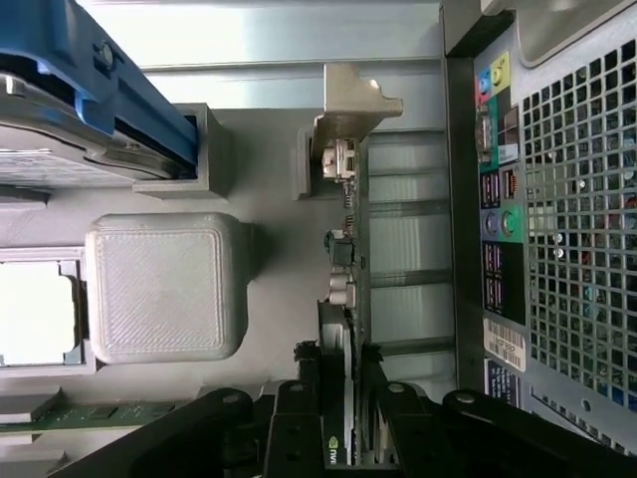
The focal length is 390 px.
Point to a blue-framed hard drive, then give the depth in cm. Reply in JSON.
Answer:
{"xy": [91, 81], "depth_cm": 8.0}

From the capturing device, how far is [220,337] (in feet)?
0.243

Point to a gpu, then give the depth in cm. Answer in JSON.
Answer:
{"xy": [340, 285], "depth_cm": 15.2}

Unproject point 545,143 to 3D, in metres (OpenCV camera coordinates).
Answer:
(0.089, -0.039, 0.152)

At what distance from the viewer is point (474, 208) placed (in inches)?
8.09

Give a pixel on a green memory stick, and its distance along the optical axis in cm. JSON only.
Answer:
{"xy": [71, 412], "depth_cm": 20.2}

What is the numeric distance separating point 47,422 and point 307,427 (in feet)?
0.574

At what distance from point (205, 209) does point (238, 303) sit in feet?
0.470

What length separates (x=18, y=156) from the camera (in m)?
0.109

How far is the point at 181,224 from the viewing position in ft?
0.238

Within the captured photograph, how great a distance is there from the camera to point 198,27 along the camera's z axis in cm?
21.0

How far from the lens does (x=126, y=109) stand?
0.331 feet

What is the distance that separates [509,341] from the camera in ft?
0.608

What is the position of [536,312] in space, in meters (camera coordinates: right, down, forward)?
(0.093, 0.029, 0.164)

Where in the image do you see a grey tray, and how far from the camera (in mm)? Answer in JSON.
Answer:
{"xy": [268, 178], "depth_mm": 211}

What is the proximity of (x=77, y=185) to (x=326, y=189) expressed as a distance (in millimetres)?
125

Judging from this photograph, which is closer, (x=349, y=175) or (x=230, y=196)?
(x=349, y=175)

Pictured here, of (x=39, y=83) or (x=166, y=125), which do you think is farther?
(x=166, y=125)

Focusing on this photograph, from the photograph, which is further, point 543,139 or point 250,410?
point 543,139

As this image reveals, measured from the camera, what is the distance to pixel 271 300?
0.704ft

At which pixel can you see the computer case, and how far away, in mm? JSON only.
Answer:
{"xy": [557, 198], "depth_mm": 147}
